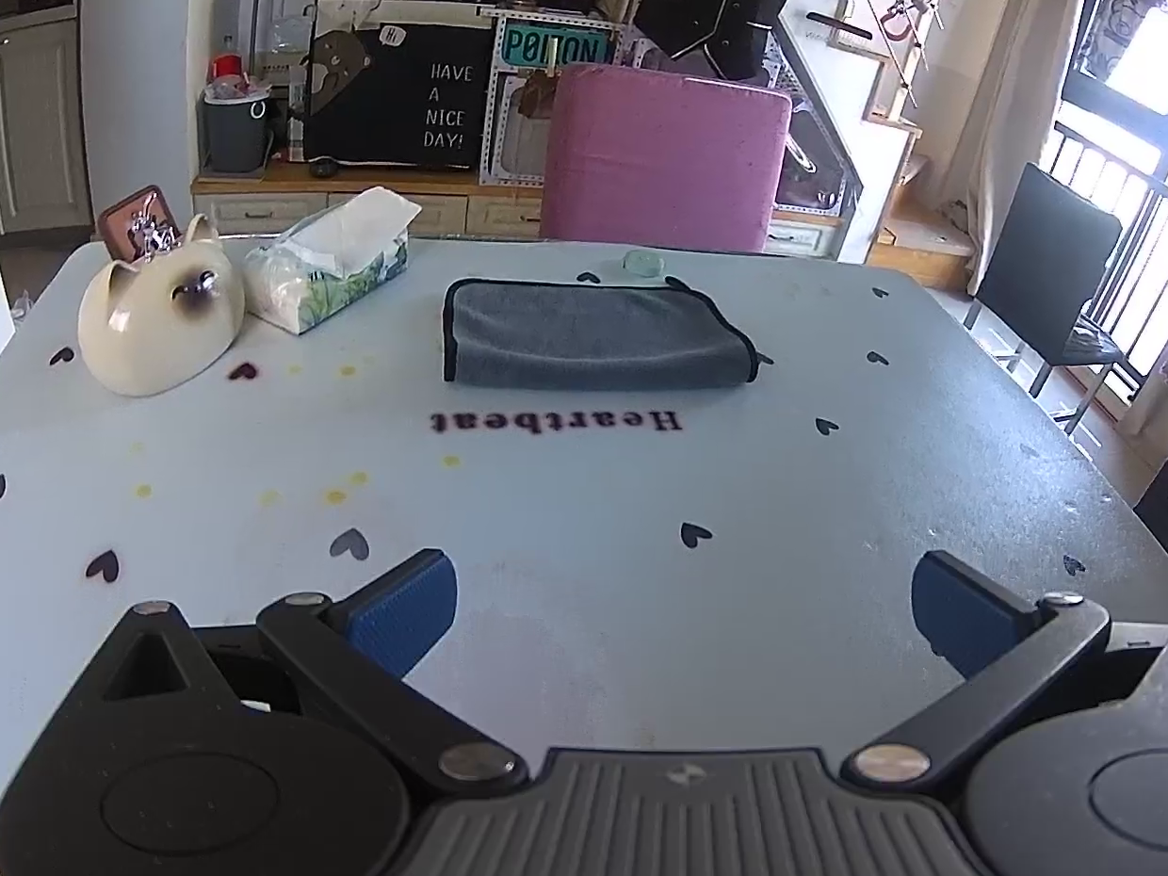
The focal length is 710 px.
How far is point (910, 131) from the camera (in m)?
2.48
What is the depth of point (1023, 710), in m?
0.07
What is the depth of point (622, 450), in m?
0.58
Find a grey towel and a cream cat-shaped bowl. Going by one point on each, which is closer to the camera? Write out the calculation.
Grey towel: pixel (510, 332), depth ≈ 66.5 cm
Cream cat-shaped bowl: pixel (159, 320), depth ≈ 46.4 cm
Compare the depths: 46.4 < 66.5
Closer to the camera: cream cat-shaped bowl
